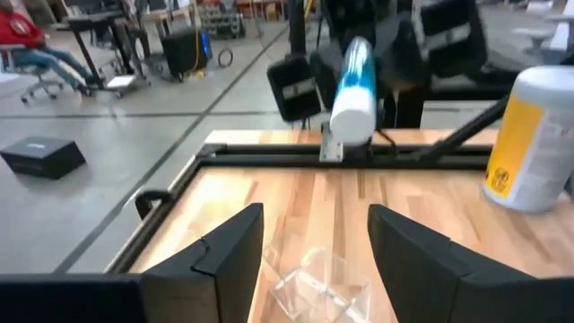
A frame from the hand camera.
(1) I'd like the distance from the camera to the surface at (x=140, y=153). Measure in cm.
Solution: 250.9 centimeters
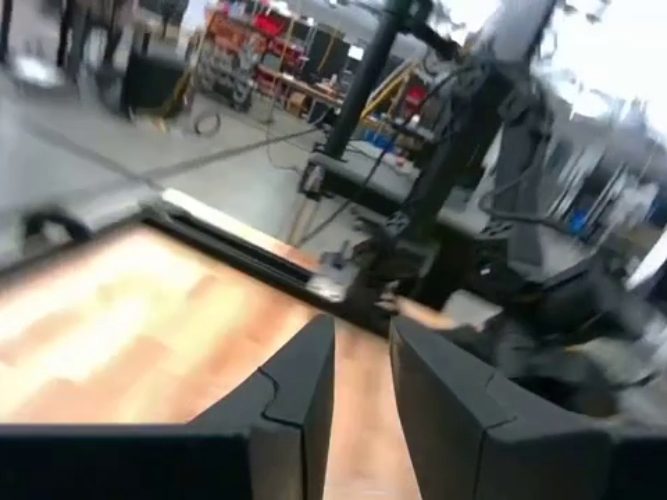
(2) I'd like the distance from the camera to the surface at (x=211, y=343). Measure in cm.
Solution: 51.0 centimeters
